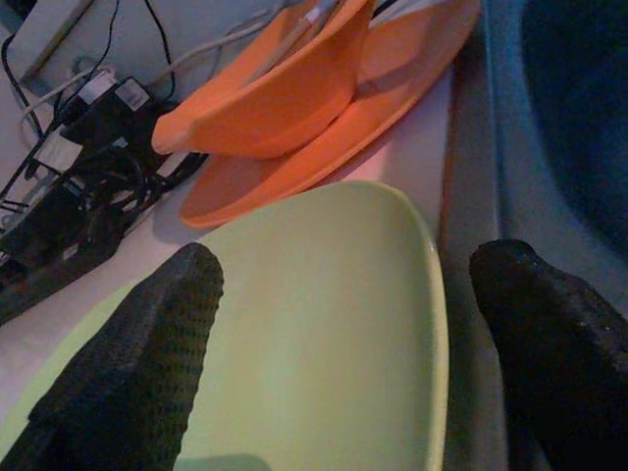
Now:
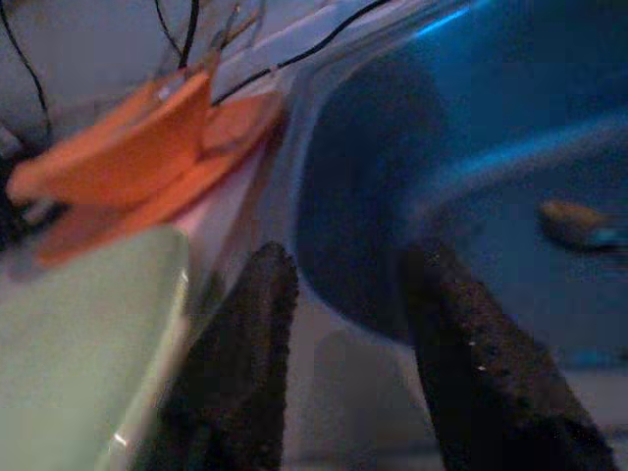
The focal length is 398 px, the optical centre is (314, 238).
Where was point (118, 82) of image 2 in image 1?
[241, 22]
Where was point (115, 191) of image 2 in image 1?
[267, 138]
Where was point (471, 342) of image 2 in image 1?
on the gripper
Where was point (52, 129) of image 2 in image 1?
[176, 81]
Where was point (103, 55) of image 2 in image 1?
out of view
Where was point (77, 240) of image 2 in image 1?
[222, 198]
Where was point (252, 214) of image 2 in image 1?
[469, 159]
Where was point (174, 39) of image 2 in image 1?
out of view
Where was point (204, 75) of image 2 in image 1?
out of view
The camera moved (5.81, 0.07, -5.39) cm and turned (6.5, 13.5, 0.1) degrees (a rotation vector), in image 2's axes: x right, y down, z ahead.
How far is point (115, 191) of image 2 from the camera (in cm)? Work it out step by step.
Match in image 1: (267, 138)
Lens distortion: small
Without the rotation = (267, 138) rotated by (-6.5, -13.5, -0.1) degrees = (169, 181)
Shift in x = 169 - 115 = 54 px
Pixels from centre = 169 - 314 = -145 px
Depth = (focal length · move right - pixels from centre · move ahead) / shift = (398 · 5.81 - (-145) · (-5.39)) / 54 = (2312.38 - 781.55) / 54 = 1530.83 / 54 = 28.3 cm
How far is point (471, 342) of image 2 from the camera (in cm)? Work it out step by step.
Match in image 1: it moves with the camera, so can't triangulate
Depth by eye ≈ 6.4 cm
